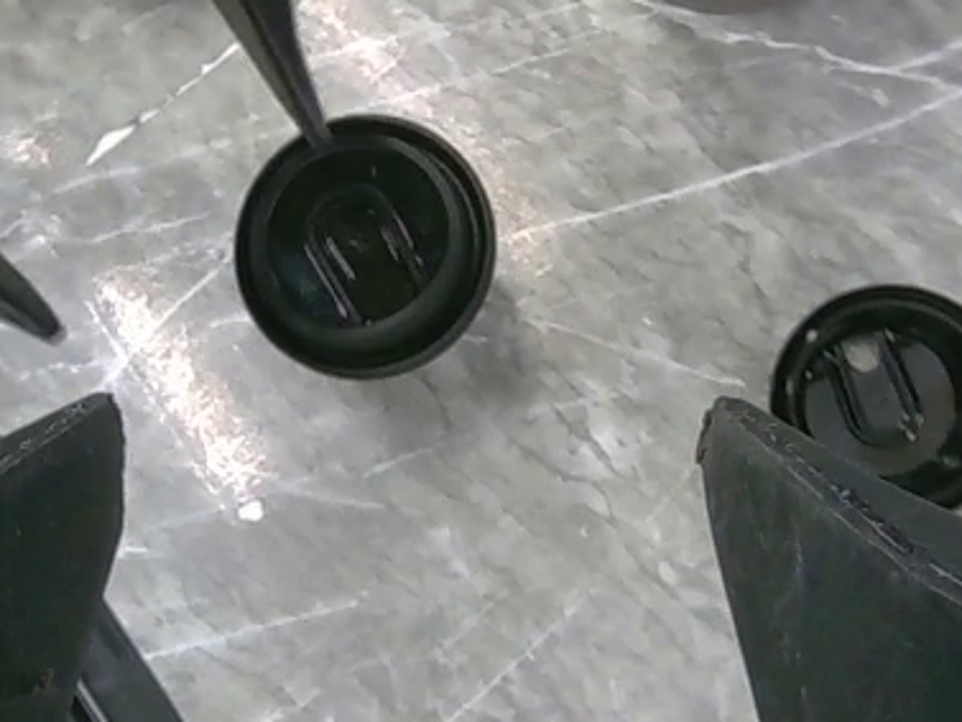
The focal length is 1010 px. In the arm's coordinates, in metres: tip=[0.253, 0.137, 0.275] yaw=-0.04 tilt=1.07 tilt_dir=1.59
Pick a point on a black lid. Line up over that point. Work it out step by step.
Black lid: pixel (363, 230)
Spot straight below the gripper: (515, 462)
Offset right in the image: about -0.043 m
Offset up in the image: about 0.072 m
Image right, in the arm's axes = (cos(yaw), sin(yaw)) = (cos(-0.04), sin(-0.04)) = (0.999, -0.040)
Image up, in the arm's axes = (-sin(yaw), cos(yaw)) = (0.040, 0.999)
Move = offset right * image right + offset up * image up = -0.043 * (0.999, -0.040) + 0.072 * (0.040, 0.999) = (-0.040, 0.074) m
Goal = tip + move = (0.253, 0.137) + (-0.040, 0.074) = (0.213, 0.211) m
Length of the move = sqrt((-0.040)^2 + 0.074^2) = 0.084 m
Lined up to begin with (within 0.02 m)? 0.084 >= 0.02, so no
